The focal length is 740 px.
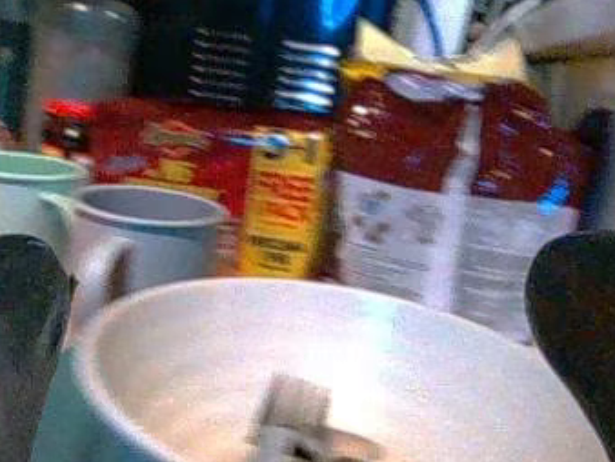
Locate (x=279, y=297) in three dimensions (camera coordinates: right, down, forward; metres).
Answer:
(-0.012, 0.026, 0.291)

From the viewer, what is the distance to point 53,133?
0.565 meters

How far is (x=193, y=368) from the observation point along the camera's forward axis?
0.262m

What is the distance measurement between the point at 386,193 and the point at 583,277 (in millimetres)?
369

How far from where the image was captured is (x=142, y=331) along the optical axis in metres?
0.247

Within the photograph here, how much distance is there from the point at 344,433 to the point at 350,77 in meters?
0.369

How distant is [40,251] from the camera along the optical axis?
92 mm

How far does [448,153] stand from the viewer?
17.96 inches

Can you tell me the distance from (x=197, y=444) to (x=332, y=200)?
10.59 inches

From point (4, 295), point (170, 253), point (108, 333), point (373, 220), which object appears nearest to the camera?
point (4, 295)

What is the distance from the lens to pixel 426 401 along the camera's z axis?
26.4cm

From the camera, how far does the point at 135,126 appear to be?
0.498 m

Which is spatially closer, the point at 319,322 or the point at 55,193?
the point at 319,322

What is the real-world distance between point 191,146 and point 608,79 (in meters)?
0.273

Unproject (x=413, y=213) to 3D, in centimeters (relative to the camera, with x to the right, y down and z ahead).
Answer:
(6.4, -1.1, 46.0)

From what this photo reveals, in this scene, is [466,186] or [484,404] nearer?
[484,404]

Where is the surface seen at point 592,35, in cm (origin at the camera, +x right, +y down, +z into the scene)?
(16.1, -11.1, 42.9)

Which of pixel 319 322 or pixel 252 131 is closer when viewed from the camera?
pixel 319 322

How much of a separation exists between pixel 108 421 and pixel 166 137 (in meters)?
0.343

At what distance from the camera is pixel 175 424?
0.803ft

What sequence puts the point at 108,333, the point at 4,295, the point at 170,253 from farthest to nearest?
the point at 170,253
the point at 108,333
the point at 4,295

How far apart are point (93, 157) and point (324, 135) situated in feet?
0.538

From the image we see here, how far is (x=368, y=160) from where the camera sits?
469 millimetres
